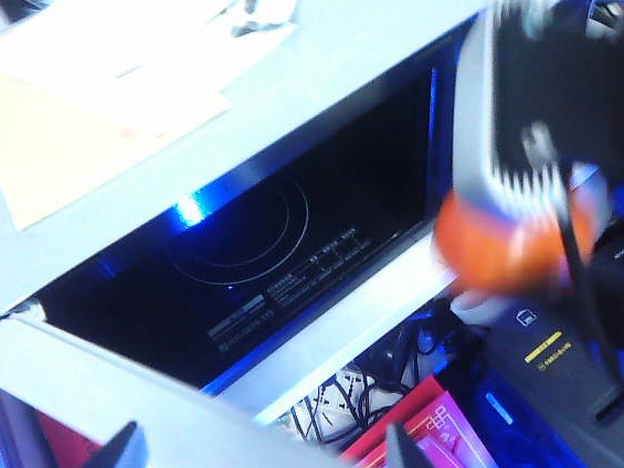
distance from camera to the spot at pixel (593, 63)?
~5.5 in.

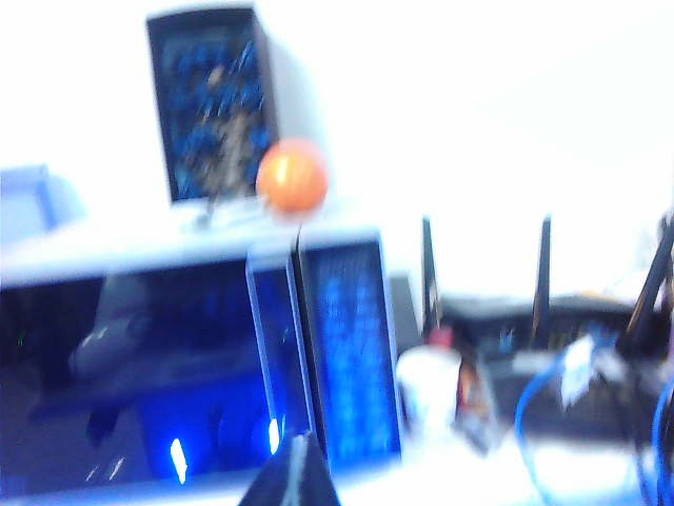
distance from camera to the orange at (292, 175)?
~19.2 in.

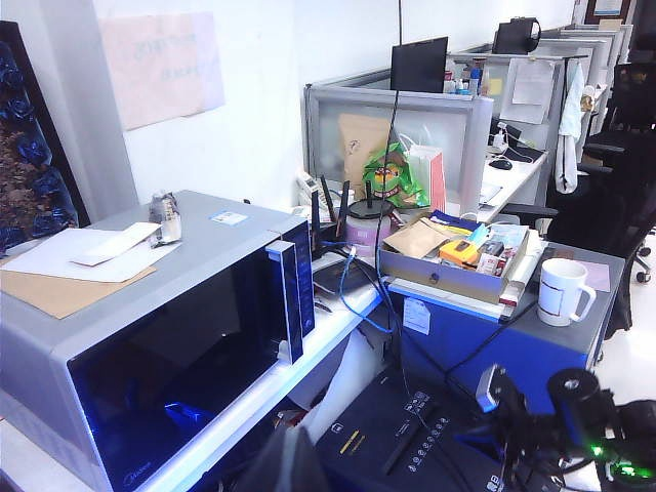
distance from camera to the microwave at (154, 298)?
~23.5 in.

